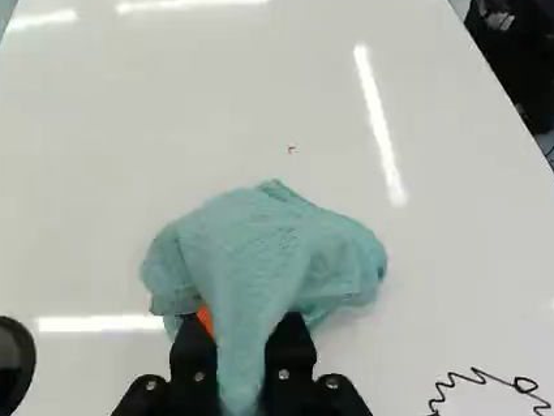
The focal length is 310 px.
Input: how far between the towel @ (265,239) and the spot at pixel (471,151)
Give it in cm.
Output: 26.5 centimeters or so.
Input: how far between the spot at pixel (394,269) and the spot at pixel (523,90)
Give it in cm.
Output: 138.1 centimeters or so.
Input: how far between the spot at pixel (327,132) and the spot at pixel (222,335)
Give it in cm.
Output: 26.0 centimeters or so.
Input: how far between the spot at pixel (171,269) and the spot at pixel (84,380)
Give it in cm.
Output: 13.5 centimeters or so.
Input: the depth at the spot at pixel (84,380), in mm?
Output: 198 millimeters from the camera.
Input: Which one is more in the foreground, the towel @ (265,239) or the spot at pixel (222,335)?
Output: The spot at pixel (222,335), I think.
